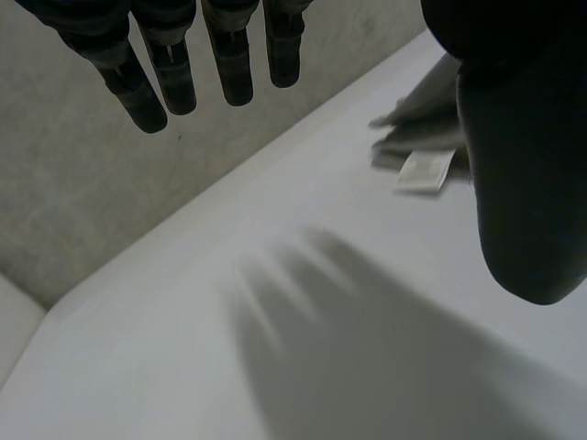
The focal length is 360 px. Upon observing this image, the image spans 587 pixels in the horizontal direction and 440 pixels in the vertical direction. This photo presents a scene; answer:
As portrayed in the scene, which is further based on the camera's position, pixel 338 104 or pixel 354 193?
pixel 338 104

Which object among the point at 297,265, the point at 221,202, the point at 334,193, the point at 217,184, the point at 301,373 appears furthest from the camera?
the point at 217,184

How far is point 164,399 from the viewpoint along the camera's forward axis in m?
0.226

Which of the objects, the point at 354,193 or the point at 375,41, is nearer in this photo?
the point at 354,193

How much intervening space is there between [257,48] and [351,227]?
49.2cm

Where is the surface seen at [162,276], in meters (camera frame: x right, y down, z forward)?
(-0.149, 0.060, 0.406)

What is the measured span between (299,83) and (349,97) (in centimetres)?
11.5

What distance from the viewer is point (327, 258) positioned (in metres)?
0.250

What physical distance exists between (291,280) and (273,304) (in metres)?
0.022

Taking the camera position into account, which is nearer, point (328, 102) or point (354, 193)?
point (354, 193)

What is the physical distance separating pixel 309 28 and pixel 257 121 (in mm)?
194

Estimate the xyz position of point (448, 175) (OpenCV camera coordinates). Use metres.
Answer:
(0.107, -0.033, 0.248)

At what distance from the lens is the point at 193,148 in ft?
2.076

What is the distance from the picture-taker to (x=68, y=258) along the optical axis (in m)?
0.602

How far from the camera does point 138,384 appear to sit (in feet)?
0.840

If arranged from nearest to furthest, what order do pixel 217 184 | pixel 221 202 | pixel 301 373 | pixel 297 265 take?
1. pixel 301 373
2. pixel 297 265
3. pixel 221 202
4. pixel 217 184

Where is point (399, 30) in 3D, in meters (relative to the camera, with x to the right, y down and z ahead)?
(0.211, -0.387, 0.718)

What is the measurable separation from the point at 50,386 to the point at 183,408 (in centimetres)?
21.9

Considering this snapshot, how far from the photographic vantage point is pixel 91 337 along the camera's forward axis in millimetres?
380

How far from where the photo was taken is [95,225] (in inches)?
23.83

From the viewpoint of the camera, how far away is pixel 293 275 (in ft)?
0.842

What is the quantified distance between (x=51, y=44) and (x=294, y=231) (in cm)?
49.6

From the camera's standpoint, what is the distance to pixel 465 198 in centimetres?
21.9
